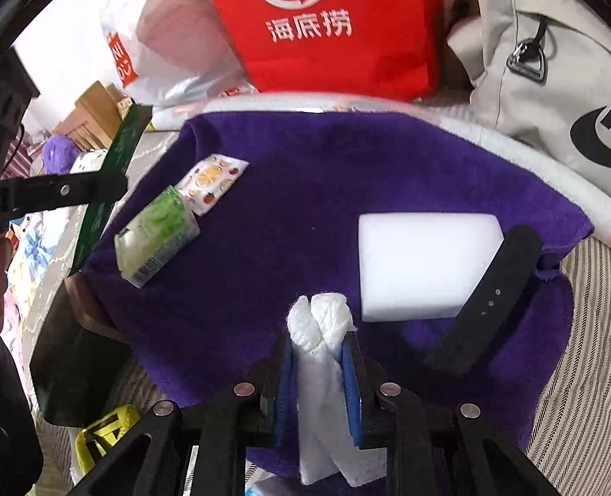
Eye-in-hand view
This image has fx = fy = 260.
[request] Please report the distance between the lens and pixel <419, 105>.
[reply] 22.7 cm or so.
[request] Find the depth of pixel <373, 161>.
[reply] Pixel <373, 161> sits about 17.7 cm away.
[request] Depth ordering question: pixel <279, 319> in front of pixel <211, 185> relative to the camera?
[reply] Yep.
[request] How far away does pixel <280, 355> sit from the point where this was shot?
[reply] Pixel <280, 355> sits about 9.4 cm away.
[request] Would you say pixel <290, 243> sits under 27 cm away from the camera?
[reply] Yep.
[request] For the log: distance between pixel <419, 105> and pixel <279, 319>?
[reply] It comes to 24.5 cm.
